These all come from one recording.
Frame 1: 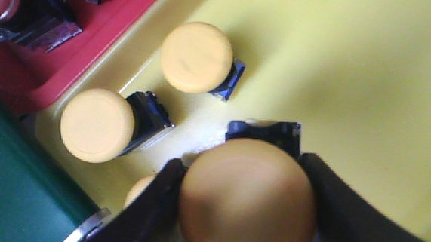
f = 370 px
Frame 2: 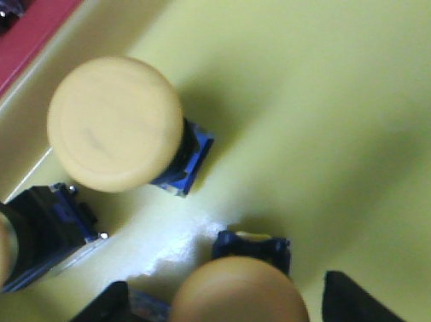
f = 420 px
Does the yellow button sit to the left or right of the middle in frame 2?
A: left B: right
A
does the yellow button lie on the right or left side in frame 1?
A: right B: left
B
